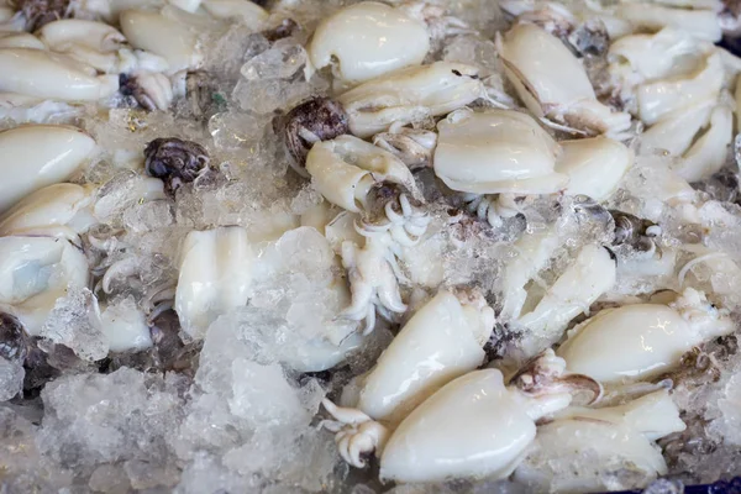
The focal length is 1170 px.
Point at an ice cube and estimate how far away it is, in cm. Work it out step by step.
Pixel: (77, 325)
Edge pixels: (63, 298), (95, 360)
Size in the image = sqrt((95 - 63)^2 + (360 - 298)^2) = 70 px
Actual size ≈ 4.2 cm
Distance = focal length * actual size / size in the image = 1170 * 4.2 / 70 = 70.2 cm
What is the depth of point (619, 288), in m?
0.77
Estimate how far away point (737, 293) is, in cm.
75.8
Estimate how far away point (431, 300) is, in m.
0.71
